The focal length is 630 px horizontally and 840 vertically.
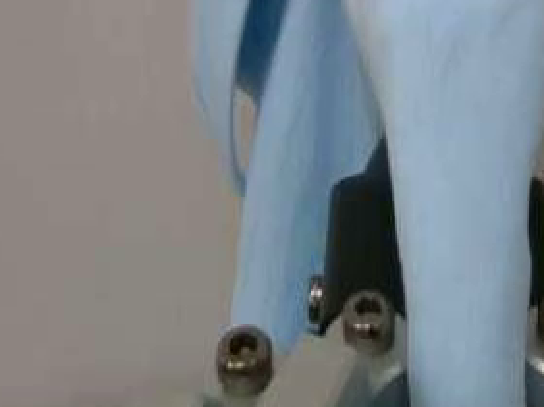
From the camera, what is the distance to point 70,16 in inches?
21.77

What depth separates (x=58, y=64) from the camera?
569 millimetres

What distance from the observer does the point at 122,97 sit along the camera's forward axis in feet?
1.935

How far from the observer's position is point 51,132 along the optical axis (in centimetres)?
59.1

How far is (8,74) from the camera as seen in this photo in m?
0.565

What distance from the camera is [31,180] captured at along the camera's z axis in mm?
606

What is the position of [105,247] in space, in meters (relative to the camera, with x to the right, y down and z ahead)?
(-0.161, 0.032, 0.650)

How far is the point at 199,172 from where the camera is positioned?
63.5 centimetres

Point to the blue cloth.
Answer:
(458, 93)

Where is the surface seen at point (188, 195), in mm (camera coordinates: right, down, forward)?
(-80, -6, 645)

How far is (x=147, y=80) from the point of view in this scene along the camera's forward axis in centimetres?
58.7

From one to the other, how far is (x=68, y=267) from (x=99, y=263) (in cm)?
2.8

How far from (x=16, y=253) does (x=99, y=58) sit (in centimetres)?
16.9
